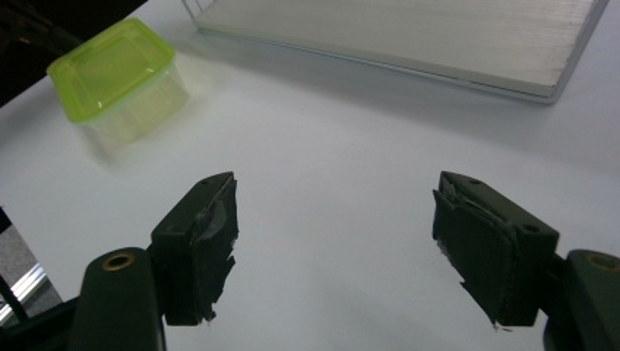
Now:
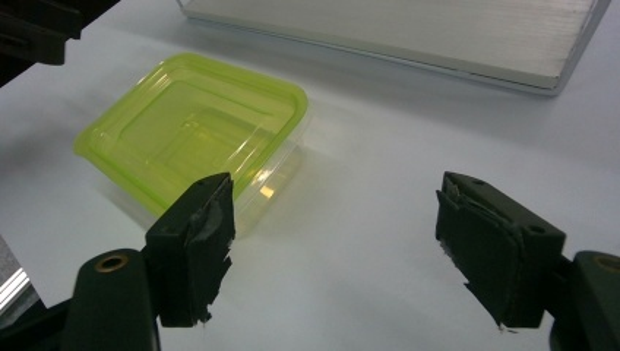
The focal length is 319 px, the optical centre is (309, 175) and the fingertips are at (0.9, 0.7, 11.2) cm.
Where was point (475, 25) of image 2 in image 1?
[476, 36]
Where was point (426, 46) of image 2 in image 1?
[428, 55]
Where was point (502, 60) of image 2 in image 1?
[501, 70]
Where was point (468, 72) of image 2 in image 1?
[469, 81]
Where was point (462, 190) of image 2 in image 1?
[458, 190]
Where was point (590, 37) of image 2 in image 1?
[583, 47]
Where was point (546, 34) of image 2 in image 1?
[543, 45]
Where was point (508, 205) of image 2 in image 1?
[503, 204]
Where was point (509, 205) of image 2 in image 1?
[504, 204]
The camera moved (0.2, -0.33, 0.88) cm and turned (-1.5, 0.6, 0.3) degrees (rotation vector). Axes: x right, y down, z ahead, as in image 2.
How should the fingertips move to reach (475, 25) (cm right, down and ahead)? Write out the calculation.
Same point in image 1: (476, 36)
Lens distortion: small
Corrected for the turn = (476, 36) rotated by (1.5, -0.6, -0.3) degrees = (473, 26)
Disparity in x = 473 - 475 = -2 px, too small to triangulate
Estimated depth ≈ 24.0 cm
Right of the camera ≈ 12.7 cm
Down from the camera ≈ -11.4 cm
Offset = (right, down, depth) - fingertips = (12.7, -11.4, 24.0) - (0.9, 0.7, 11.2) = (11.8, -12.1, 12.8) cm
Is that point where the fingertips would close? no
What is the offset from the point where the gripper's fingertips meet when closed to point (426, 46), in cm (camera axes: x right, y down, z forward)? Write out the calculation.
Same point in image 1: (428, 55)
Lens distortion: small
Corrected for the turn = (428, 55) rotated by (1.5, -0.6, -0.3) degrees = (425, 45)
Disparity in x = 425 - 426 = -1 px, too small to triangulate
Estimated depth ≈ 24.2 cm
Right of the camera = (x - centre x) · depth / focal length = (426 - 309) · 24.2 / 319 = 8.9 cm
Down from the camera = (y - centre y) · depth / focal length = (46 - 175) · 24.2 / 319 = -9.8 cm
Offset = (right, down, depth) - fingertips = (8.9, -9.8, 24.2) - (0.9, 0.7, 11.2) = (8.0, -10.5, 13.0) cm
Is that point where the fingertips would close? no
